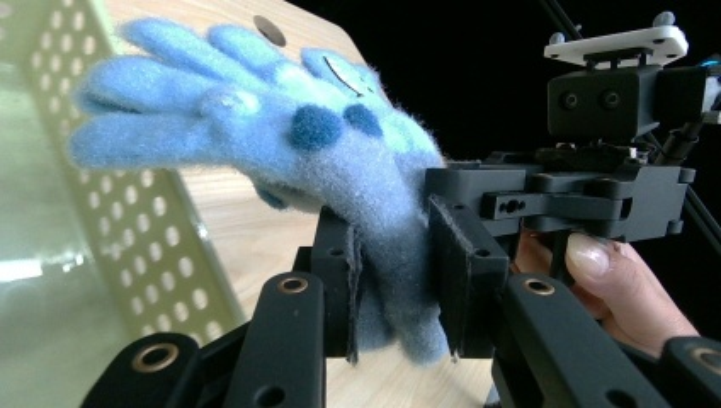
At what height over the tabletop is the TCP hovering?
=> 16.1 cm.
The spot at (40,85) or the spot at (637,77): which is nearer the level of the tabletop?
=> The spot at (40,85).
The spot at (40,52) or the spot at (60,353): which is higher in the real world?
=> The spot at (40,52).
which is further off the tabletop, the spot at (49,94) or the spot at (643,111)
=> The spot at (643,111).
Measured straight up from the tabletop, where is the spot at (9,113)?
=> 0.0 cm.
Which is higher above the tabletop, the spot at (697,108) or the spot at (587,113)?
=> The spot at (697,108).
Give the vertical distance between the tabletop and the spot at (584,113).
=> 22.4 cm.
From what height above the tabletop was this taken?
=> 21.6 cm.
